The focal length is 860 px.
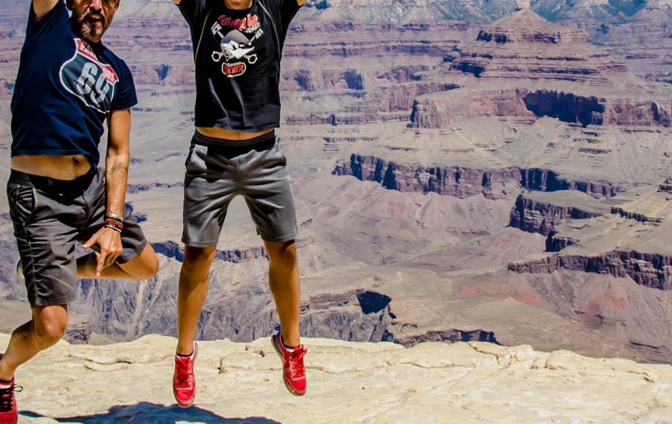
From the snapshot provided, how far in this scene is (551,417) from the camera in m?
8.30

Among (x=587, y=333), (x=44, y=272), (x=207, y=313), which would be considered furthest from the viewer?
(x=207, y=313)

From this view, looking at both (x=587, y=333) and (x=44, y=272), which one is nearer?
(x=44, y=272)

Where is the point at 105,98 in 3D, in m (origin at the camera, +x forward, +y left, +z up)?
(6.37, 1.59, 0.82)

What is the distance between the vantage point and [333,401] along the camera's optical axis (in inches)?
358

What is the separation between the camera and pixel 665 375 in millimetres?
10359

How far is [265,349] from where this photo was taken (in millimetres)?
12227

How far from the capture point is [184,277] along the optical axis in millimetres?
7587

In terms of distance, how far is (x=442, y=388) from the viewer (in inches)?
380

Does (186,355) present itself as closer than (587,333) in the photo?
Yes

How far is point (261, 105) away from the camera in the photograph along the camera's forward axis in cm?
664

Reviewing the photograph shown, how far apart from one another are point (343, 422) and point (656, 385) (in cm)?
371

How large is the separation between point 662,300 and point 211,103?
241 ft

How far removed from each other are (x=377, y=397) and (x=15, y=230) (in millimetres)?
4068

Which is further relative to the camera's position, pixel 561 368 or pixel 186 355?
pixel 561 368

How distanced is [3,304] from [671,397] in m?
67.3

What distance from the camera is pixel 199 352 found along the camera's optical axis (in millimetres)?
12171

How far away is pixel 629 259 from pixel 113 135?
7527 cm

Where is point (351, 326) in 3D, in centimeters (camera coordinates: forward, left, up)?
(7250, -144, -920)

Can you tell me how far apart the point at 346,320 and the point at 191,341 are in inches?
2595

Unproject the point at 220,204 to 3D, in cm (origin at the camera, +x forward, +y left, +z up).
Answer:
(706, 88, 8)

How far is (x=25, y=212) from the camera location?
625 centimetres

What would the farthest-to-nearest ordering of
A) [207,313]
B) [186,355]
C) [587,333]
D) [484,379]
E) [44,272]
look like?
1. [207,313]
2. [587,333]
3. [484,379]
4. [186,355]
5. [44,272]
